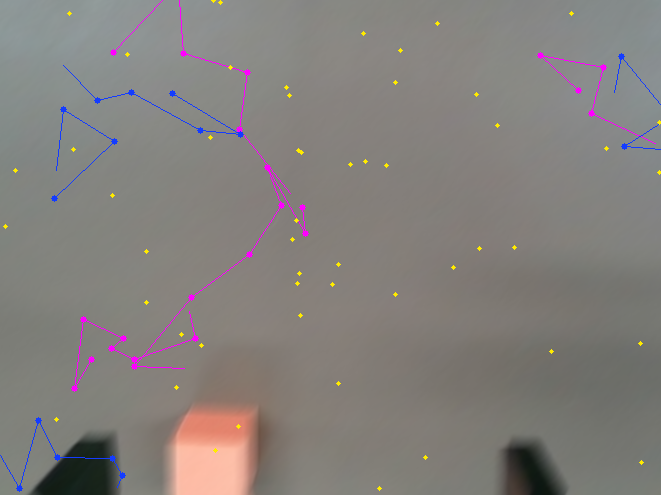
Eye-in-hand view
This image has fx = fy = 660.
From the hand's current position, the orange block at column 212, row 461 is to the left.
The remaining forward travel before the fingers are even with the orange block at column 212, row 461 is 368 mm.
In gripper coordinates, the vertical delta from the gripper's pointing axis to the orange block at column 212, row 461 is 191 mm down.
